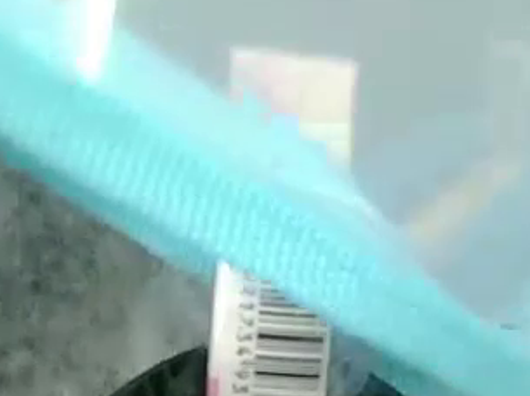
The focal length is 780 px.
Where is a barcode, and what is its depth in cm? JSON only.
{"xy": [270, 346], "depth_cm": 11.0}
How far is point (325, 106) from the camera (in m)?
0.102
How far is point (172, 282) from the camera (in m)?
0.211
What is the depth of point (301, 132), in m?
0.102
